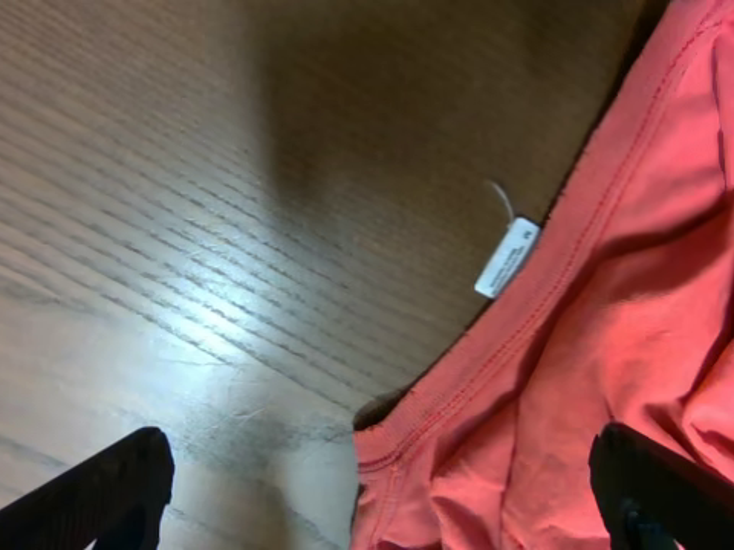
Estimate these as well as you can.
Give me the range from the camera to the spot at x=164, y=292.
Approx. 18.0 cm.
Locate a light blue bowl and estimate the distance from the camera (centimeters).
Light blue bowl not visible.
Less than 30 cm between the lens and the white tag?
Yes.
